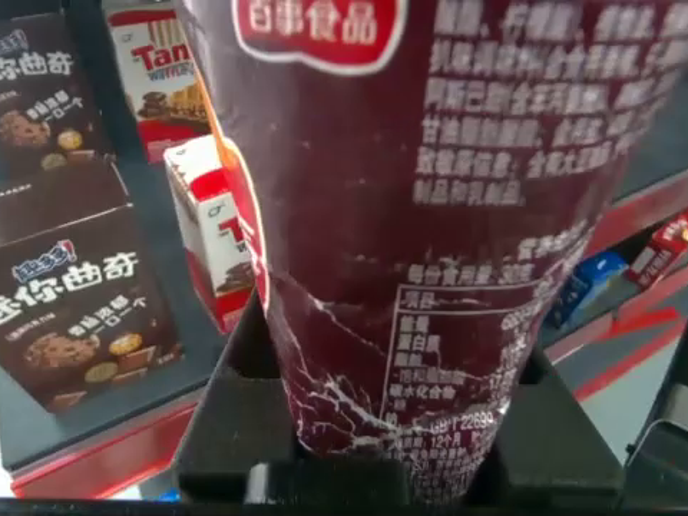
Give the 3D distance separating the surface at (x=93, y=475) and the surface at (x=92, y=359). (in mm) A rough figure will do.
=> 78mm
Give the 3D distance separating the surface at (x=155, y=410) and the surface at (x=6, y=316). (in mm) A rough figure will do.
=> 116mm
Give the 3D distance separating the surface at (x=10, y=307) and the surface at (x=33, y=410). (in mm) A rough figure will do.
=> 106mm
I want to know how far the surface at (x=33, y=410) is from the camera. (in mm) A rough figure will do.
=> 283mm
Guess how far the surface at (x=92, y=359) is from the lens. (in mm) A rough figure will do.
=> 267mm
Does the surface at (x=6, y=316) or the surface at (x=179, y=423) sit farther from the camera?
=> the surface at (x=179, y=423)
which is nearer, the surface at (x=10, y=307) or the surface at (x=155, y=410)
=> the surface at (x=10, y=307)
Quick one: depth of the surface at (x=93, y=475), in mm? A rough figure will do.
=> 284mm
